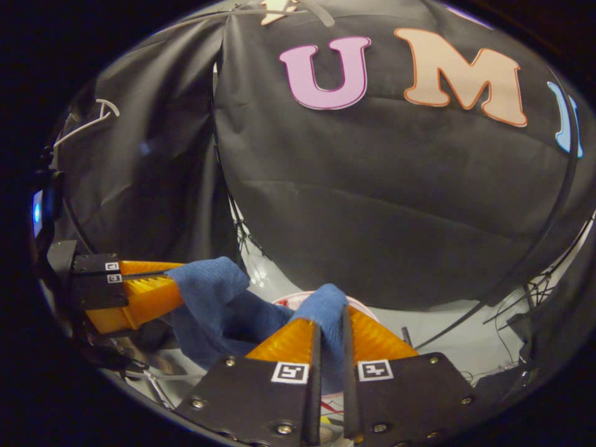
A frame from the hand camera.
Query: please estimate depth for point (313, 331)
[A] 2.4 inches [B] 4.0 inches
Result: B
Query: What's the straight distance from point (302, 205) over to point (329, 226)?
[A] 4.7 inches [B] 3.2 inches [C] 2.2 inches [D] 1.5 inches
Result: A
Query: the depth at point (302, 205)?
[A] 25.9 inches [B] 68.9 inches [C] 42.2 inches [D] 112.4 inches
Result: A
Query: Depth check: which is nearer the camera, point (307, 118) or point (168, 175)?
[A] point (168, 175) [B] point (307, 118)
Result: B
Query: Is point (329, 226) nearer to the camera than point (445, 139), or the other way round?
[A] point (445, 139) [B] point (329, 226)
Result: A
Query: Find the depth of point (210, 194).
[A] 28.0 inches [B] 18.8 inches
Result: A
